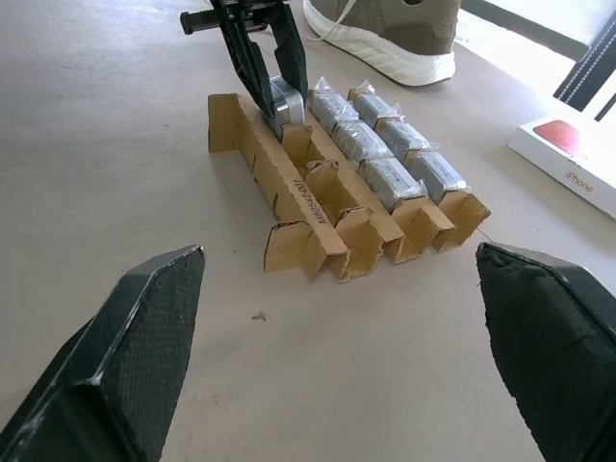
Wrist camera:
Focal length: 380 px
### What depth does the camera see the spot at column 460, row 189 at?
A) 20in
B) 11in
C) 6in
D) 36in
B)

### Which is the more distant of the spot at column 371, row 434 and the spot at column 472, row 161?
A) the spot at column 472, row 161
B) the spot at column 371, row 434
A)

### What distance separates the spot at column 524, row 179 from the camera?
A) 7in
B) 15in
B)

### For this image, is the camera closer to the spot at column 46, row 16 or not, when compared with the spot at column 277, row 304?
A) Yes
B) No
B)

